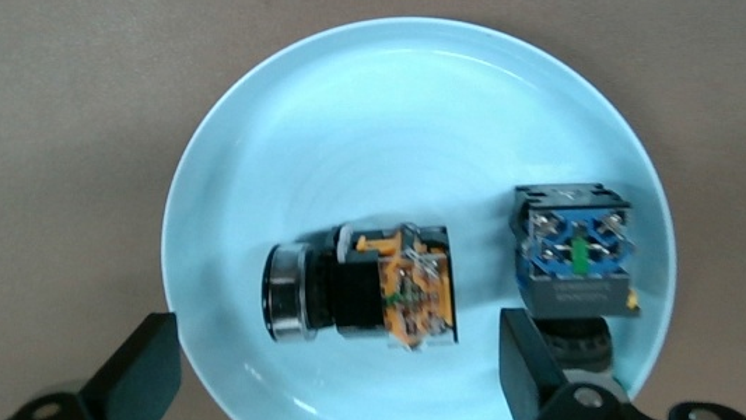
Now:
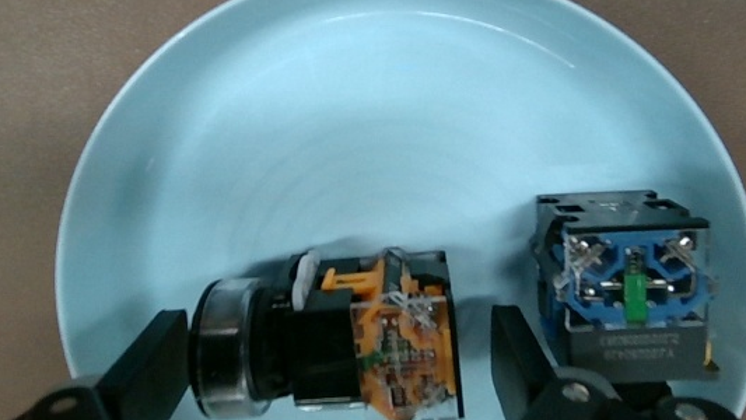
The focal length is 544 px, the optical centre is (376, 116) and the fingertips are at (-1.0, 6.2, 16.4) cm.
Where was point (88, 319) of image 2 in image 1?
[183, 272]
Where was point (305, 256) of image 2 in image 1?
[344, 227]
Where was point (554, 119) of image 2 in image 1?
[528, 130]
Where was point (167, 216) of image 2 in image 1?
[239, 199]
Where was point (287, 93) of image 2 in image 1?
[330, 108]
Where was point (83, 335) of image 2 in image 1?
[178, 284]
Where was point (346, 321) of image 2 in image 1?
[375, 270]
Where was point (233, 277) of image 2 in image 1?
[288, 243]
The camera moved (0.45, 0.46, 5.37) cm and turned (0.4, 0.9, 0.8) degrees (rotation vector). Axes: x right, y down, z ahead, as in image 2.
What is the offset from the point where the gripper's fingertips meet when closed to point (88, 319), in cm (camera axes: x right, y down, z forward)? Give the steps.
In image 1: (183, 272)
Lens distortion: small
Corrected for the turn = (183, 272) rotated by (-0.4, -0.9, -0.8) degrees = (175, 280)
Parallax in x = 175 - 88 = 87 px
Pixels from centre = 175 - 376 = -201 px
Depth = (focal length · move right - pixels from centre · move ahead) / parallax = (544 · 0.45 - (-201) · 5.37) / 87 = (244.8 - (-1079.37)) / 87 = 1324.17 / 87 = 15.2 cm
Right of the camera = (x - centre x) · depth / focal length = (88 - 376) · 15.2 / 544 = -8.0 cm
Down from the camera = (y - centre y) · depth / focal length = (319 - 116) · 15.2 / 544 = 5.7 cm
From the fingertips = (right, down, depth) - fingertips = (-8.0, 5.7, 15.2) - (-1.0, 6.2, 16.4) = (-7.0, -0.5, -1.2) cm
Between the fingers? no
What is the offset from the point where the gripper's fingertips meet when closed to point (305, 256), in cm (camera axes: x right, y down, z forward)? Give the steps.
In image 1: (344, 227)
Lens distortion: small
Corrected for the turn = (344, 227) rotated by (-0.4, -0.9, -0.8) degrees = (337, 232)
Parallax in x = 337 - 305 = 32 px
Pixels from centre = 337 - 376 = -39 px
Depth = (focal length · move right - pixels from centre · move ahead) / parallax = (544 · 0.45 - (-39) · 5.37) / 32 = (244.8 - (-209.43)) / 32 = 454.23 / 32 = 14.2 cm
Right of the camera = (x - centre x) · depth / focal length = (305 - 376) · 14.2 / 544 = -1.9 cm
Down from the camera = (y - centre y) · depth / focal length = (256 - 116) · 14.2 / 544 = 3.7 cm
From the fingertips = (right, down, depth) - fingertips = (-1.9, 3.7, 14.2) - (-1.0, 6.2, 16.4) = (-0.9, -2.5, -2.2) cm
Between the fingers? no
